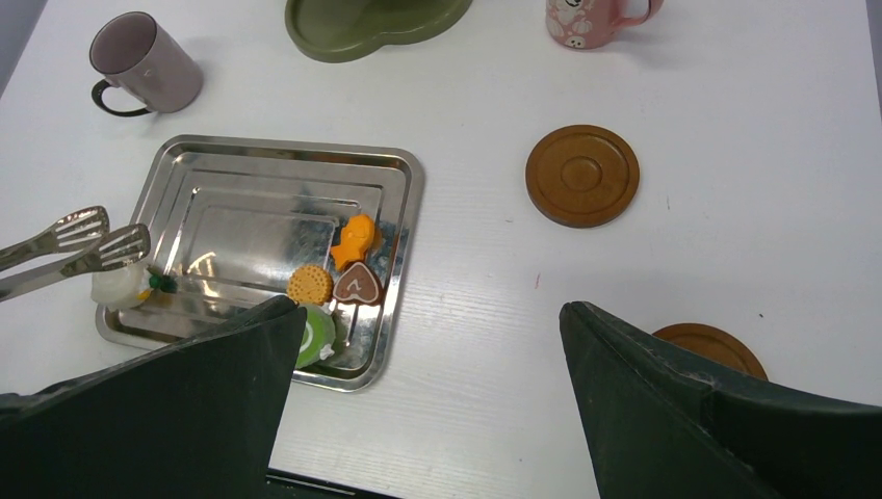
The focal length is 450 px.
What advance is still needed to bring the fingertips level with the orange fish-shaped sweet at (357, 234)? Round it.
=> 0.22 meters.
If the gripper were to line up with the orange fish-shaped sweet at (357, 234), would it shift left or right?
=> Left.
